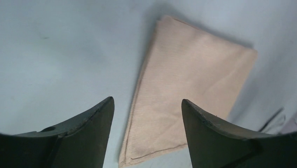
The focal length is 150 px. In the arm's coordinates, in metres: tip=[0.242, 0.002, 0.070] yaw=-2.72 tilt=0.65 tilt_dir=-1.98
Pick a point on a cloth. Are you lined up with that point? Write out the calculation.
Cloth: at (189, 91)
Where the gripper would land if it went straight down: (124, 79)
Error right in the image ≈ 0.122 m
Error up in the image ≈ -0.051 m
Image right, in the arm's axes = (cos(yaw), sin(yaw)) = (cos(-2.72), sin(-2.72)) = (-0.912, -0.409)
Image up, in the arm's axes = (-sin(yaw), cos(yaw)) = (0.409, -0.912)
Move = error right * image right + error up * image up = 0.122 * (-0.912, -0.409) + (-0.051) * (0.409, -0.912) = (-0.132, -0.003) m
Target = tip + move = (0.242, 0.002) + (-0.132, -0.003) = (0.110, -0.001) m
Length of the move = sqrt((-0.132)^2 + (-0.003)^2) = 0.132 m
Lined up (within 0.02 m)? 0.132 >= 0.02, so no
